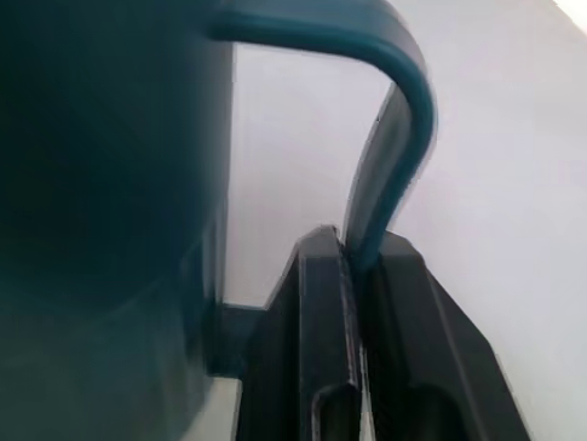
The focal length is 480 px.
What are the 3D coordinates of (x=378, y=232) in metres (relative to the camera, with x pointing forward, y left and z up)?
(0.071, -0.013, -0.002)

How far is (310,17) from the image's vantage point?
0.191 feet

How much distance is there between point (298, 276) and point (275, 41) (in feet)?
0.110

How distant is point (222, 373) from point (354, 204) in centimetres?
4.4

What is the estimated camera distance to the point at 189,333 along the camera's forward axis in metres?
0.082

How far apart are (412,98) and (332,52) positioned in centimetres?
1.2

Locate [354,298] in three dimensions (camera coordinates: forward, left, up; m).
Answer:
(0.070, -0.009, -0.011)

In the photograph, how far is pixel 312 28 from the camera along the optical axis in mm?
58

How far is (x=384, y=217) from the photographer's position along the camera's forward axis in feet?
0.229

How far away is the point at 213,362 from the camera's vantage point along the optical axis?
94 mm

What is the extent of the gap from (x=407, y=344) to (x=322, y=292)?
1.4cm

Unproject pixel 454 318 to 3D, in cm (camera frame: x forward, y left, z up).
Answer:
(6.6, -2.2, -1.4)

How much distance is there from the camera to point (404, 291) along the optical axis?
0.069 m

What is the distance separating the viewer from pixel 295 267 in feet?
0.247

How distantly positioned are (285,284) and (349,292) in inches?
0.40

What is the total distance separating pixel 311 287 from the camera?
0.227 ft

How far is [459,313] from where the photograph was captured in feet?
0.218
